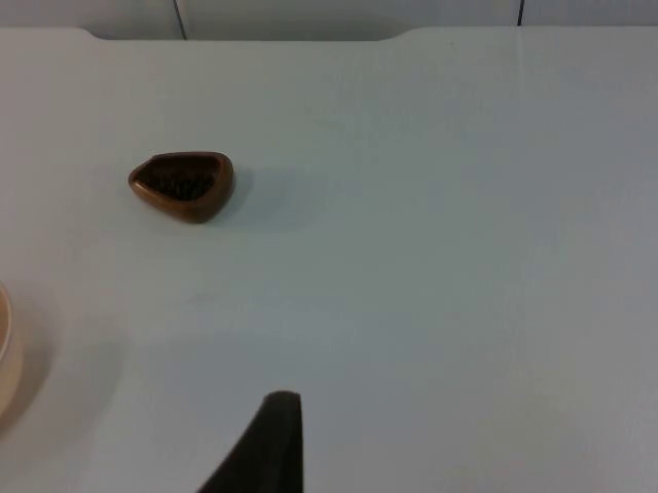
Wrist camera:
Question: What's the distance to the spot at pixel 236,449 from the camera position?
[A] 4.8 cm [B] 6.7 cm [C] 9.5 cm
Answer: [C] 9.5 cm

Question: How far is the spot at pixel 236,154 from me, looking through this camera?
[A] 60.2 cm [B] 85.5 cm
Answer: [A] 60.2 cm

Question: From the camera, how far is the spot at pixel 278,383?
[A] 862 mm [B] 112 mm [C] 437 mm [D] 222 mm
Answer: [C] 437 mm

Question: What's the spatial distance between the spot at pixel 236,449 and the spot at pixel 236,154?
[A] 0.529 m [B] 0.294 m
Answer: [A] 0.529 m

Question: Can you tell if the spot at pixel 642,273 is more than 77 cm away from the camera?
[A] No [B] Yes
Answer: [A] No

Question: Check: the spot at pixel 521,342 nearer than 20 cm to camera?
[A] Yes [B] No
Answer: [B] No

